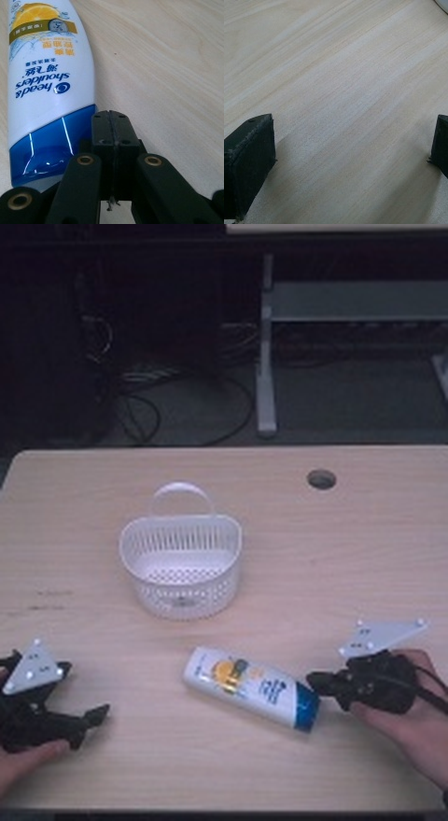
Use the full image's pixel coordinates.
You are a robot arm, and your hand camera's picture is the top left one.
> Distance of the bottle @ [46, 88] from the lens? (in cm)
11.9 cm
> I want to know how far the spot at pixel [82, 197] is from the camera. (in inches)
2.1 in
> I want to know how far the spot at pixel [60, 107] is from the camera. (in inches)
4.5 in
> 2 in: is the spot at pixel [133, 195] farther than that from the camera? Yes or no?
yes
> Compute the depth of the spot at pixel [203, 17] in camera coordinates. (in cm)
19.0 cm
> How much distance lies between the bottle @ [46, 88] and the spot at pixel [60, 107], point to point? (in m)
0.016 m
